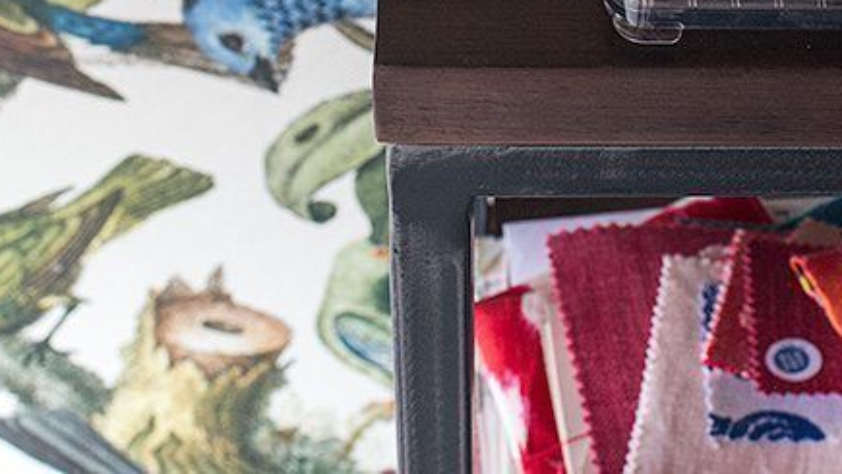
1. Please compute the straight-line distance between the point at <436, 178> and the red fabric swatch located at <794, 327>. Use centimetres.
Approximately 29.6 centimeters.
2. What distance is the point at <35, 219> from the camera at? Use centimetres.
Approximately 122.5 centimeters.
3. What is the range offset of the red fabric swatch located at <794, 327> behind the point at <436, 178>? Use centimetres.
Approximately 25.5 centimeters.
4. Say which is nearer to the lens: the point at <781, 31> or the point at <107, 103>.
The point at <781, 31>.
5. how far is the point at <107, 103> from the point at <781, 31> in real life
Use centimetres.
Approximately 49.9 centimeters.
